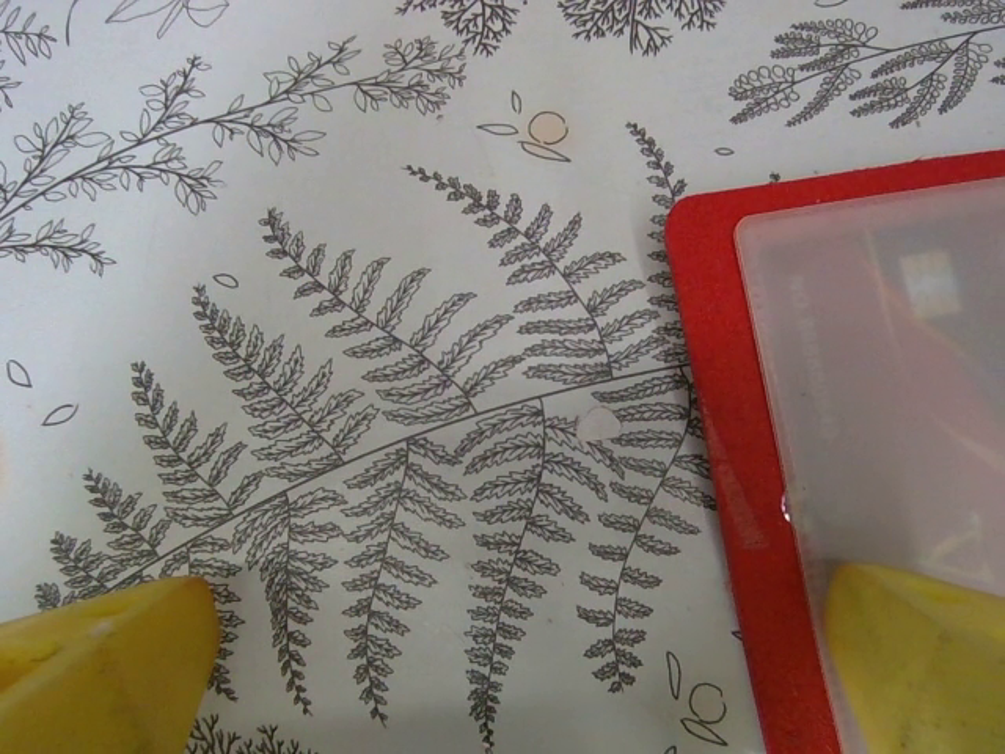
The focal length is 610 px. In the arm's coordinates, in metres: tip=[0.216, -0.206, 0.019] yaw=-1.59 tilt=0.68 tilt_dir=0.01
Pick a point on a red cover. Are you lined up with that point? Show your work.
Red cover: at (787, 676)
Where the gripper would land if lowered vertically: (520, 596)
Gap right in the picture: about 0.041 m
Gap up in the picture: about -0.011 m
Picture right, in the arm's axes = (cos(yaw), sin(yaw)) = (cos(-1.59), sin(-1.59)) = (-0.019, -1.000)
Picture up, in the arm's axes = (-sin(yaw), cos(yaw)) = (1.000, -0.019)
Move = gap right * picture right + gap up * picture up = 0.041 * (-0.019, -1.000) + (-0.011) * (1.000, -0.019) = (-0.012, -0.041) m
Target = tip + move = (0.216, -0.206) + (-0.012, -0.041) = (0.204, -0.247) m
Distance to move = sqrt((-0.012)^2 + (-0.041)^2) = 0.043 m
Lined up (within 0.02 m)? 0.043 >= 0.02, so no
